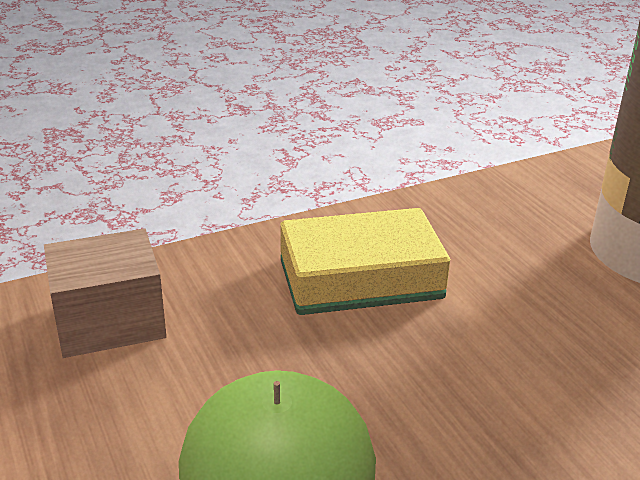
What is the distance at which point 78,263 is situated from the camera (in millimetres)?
474

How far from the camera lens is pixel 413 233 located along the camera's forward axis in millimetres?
531

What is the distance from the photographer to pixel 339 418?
0.346 m

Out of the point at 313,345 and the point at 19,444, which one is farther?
the point at 313,345

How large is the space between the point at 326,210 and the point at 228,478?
0.304 m

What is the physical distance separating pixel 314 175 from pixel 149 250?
1740 millimetres

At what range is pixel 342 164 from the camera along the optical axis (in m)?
2.267

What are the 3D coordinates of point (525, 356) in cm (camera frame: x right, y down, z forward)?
(11.4, 6.5, 48.4)

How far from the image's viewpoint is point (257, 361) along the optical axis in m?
0.477

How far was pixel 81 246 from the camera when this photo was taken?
48.8cm

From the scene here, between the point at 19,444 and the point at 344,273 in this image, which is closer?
the point at 19,444

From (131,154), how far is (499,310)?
6.201 ft

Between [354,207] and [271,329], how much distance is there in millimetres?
145

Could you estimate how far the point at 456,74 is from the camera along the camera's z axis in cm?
277.9

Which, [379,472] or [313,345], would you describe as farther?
[313,345]

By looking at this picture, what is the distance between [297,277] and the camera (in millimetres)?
496

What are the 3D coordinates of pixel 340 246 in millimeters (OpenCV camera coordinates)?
(12, 4, 518)
